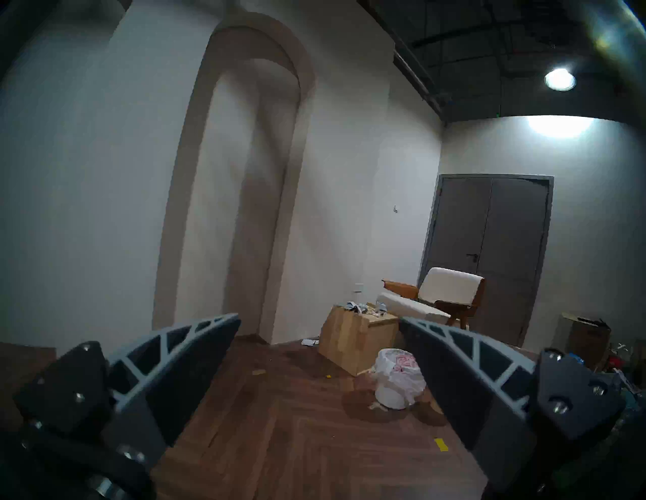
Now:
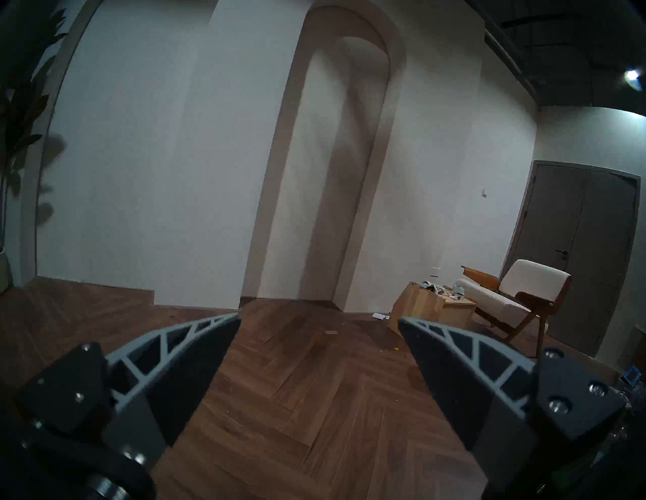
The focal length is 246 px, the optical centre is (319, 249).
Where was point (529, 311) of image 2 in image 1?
[449, 316]
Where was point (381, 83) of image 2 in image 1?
[292, 106]
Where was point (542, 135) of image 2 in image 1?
[447, 150]
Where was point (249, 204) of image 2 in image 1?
[150, 241]
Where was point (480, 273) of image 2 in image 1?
[399, 285]
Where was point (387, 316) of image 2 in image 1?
[316, 340]
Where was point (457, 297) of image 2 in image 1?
[380, 313]
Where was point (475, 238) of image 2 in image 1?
[391, 250]
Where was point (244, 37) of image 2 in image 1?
[143, 58]
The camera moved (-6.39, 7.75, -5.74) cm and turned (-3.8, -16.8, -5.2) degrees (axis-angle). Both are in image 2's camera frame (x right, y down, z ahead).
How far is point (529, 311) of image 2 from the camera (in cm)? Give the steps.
In image 1: (449, 316)
Lens distortion: too large to triangulate
Depth by eye ≈ 163.7 cm
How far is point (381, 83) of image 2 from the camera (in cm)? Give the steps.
In image 1: (292, 106)
Lens distortion: too large to triangulate
Depth by eye ≈ 176.6 cm
